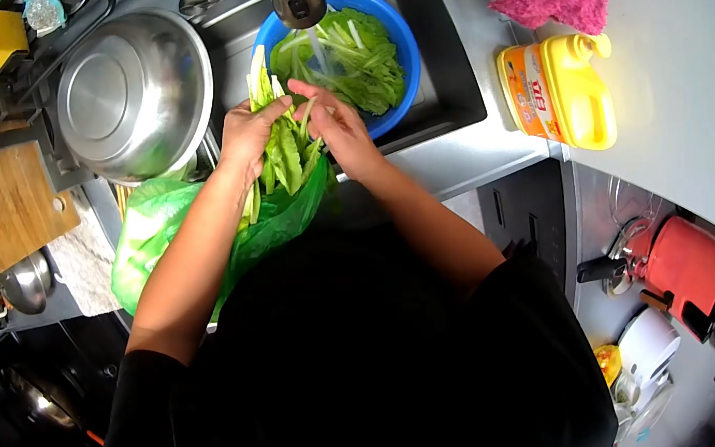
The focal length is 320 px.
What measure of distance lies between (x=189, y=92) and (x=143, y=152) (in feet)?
0.429

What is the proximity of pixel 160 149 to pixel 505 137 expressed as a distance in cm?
59.4

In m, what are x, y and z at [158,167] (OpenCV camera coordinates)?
(-0.338, -0.095, 0.464)

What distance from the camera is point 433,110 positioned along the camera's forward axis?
26.35 inches

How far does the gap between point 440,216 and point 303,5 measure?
0.288 m

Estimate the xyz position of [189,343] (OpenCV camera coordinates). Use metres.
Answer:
(-0.180, 0.138, 0.300)

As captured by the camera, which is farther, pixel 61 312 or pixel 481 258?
pixel 61 312

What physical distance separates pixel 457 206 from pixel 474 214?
0.310ft

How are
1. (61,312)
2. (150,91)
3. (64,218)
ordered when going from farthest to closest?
(61,312)
(64,218)
(150,91)

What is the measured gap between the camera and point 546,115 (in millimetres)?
375

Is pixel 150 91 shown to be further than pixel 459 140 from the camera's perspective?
No

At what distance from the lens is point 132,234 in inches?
16.77

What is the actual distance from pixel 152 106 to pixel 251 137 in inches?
6.62

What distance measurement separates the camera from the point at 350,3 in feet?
1.686

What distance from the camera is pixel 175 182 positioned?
45.2 centimetres

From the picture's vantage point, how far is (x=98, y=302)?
22.33 inches

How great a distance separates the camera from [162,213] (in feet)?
1.365

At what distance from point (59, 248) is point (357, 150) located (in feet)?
2.431

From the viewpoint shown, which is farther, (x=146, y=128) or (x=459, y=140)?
(x=459, y=140)

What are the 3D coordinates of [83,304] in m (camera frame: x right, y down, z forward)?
(-0.679, 0.228, 0.569)

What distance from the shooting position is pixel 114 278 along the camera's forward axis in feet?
1.468

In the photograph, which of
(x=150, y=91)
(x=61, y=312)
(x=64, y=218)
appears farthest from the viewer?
(x=61, y=312)

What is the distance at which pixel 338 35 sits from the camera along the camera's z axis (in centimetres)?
55.7
